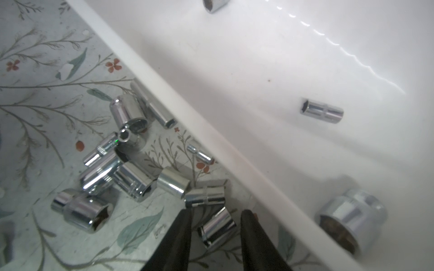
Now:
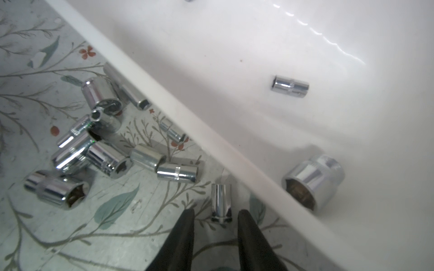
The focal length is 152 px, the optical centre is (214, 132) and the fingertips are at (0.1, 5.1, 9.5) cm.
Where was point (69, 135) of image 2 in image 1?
[96, 152]
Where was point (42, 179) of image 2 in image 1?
[69, 200]
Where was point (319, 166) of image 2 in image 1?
[358, 204]
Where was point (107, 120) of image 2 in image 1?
[134, 140]
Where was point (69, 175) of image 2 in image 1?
[95, 196]
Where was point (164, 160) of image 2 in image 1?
[190, 185]
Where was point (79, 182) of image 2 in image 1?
[105, 204]
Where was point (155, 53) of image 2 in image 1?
[181, 69]
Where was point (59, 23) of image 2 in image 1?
[87, 35]
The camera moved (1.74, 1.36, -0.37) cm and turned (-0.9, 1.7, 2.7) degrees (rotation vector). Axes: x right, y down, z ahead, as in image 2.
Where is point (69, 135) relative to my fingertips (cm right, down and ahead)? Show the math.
Same point in image 1: (96, 152)
Lens distortion: small
With the camera's turn undone = (96, 152) rotated by (0.9, -1.7, -2.7) degrees = (90, 156)
Parallax in x = 90 - 69 = 21 px
Pixels from centre = 90 - 214 = -124 px
Depth = (focal length * move right - pixels from centre * move ahead) / parallax = (152 * 1.74 - (-124) * (-0.37)) / 21 = (264.48 - 45.88) / 21 = 218.6 / 21 = 10.4 cm
Right of the camera = (x - centre x) * depth / focal length = (69 - 214) * 10.4 / 152 = -9.9 cm
Down from the camera = (y - centre y) * depth / focal length = (135 - 132) * 10.4 / 152 = 0.2 cm
Offset = (right, down, depth) - fingertips = (-9.9, 0.2, 10.4) - (0.1, 5.1, 9.5) = (-10.0, -4.9, 0.9) cm
Would the fingertips close on that exact spot? no
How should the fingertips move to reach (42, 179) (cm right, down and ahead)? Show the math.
Same point in image 1: (69, 200)
Lens distortion: small
With the camera's turn undone = (69, 200) rotated by (0.9, -1.7, -2.7) degrees = (65, 206)
Parallax in y = 206 - 179 = 27 px
Pixels from centre = 206 - 132 = 74 px
Depth = (focal length * move down - pixels from centre * move ahead) / parallax = (152 * 1.36 - 74 * (-0.37)) / 27 = (206.72 - (-27.38)) / 27 = 234.1 / 27 = 8.7 cm
Right of the camera ~ -9.9 cm
Down from the camera ~ 2.5 cm
Offset = (right, down, depth) - fingertips = (-9.9, 2.5, 8.7) - (0.1, 5.1, 9.5) = (-10.0, -2.6, -0.8) cm
Would the fingertips close on that exact spot? no
